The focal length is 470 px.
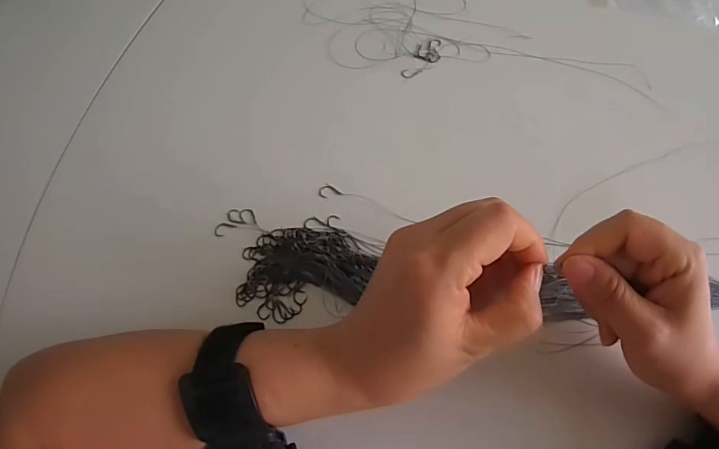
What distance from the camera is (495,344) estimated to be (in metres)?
0.190

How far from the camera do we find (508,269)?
0.704 feet

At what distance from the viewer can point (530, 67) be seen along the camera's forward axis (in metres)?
0.339

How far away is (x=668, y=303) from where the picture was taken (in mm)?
181

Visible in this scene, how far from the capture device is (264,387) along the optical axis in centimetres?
20.2

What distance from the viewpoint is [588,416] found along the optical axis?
0.235 m

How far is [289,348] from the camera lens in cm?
20.8

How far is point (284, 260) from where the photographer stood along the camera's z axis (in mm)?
283

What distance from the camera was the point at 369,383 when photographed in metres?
0.194
